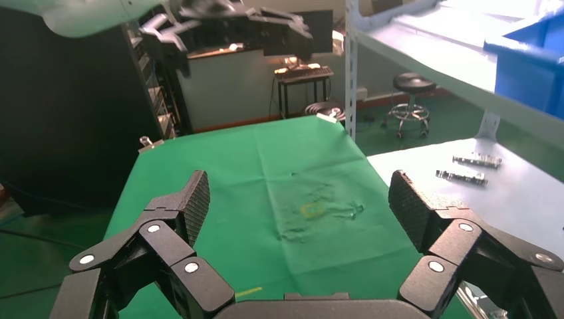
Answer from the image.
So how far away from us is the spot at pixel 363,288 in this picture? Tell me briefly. Close to 0.43 m.
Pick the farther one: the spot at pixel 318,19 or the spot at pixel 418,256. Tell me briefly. Farther: the spot at pixel 318,19
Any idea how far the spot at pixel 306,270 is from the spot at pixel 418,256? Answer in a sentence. It's about 0.18 m.
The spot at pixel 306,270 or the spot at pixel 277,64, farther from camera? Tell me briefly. Probably the spot at pixel 277,64.
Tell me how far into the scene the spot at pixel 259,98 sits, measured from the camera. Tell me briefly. Looks like 2.51 m.
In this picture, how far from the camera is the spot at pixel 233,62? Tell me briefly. Somewhere near 2.31 m.
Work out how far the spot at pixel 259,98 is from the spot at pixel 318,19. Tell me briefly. Best guess: 0.78 m.
